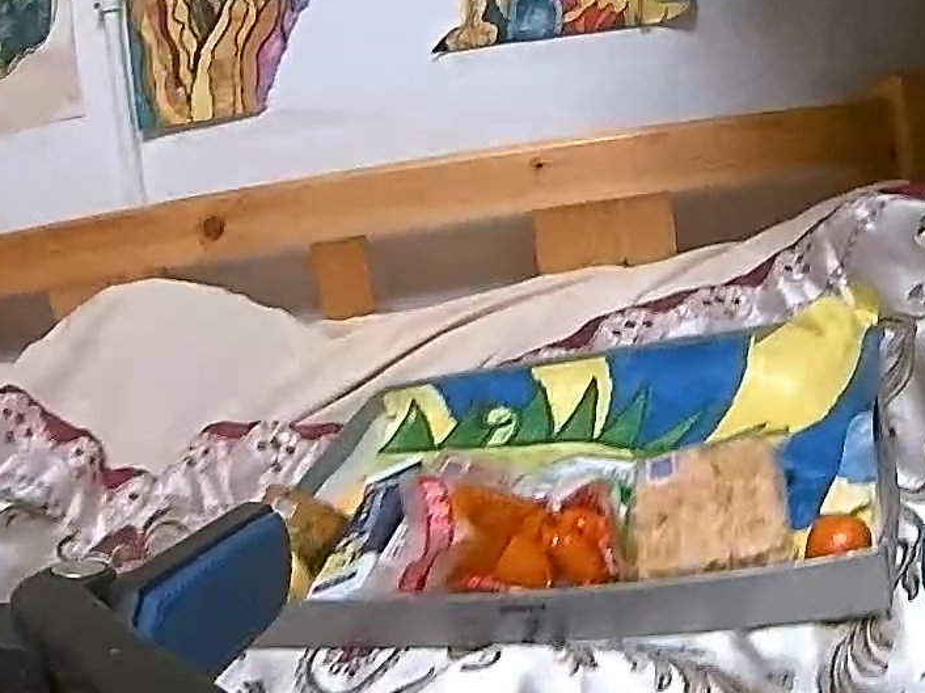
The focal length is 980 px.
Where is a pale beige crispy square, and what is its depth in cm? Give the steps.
Pixel: (714, 507)
Endpoints: (618, 524), (785, 496)
Span in pixels = sqrt((785 - 618)**2 + (524 - 496)**2) = 169 px
Physical span ~ 8.3 cm
Depth = focal length * physical span / span in pixels = 980 * 8.3 / 169 = 48.1 cm
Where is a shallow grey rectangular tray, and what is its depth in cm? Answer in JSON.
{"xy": [662, 605], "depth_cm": 42.1}
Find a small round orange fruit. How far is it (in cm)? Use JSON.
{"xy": [841, 536], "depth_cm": 41.8}
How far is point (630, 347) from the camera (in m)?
0.666
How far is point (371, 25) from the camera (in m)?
0.849
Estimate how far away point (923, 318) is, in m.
0.584
